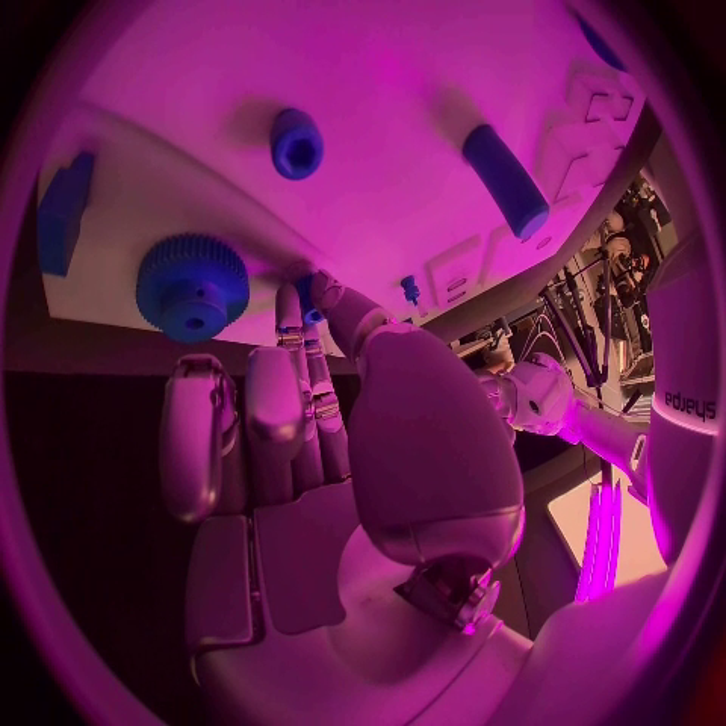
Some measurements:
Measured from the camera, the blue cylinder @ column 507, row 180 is 49 millimetres away.
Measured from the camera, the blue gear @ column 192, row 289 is 69 millimetres away.
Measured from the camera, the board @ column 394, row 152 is 64 millimetres away.
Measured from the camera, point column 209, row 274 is 73 millimetres away.
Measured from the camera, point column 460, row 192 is 91 millimetres away.
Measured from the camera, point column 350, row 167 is 67 millimetres away.
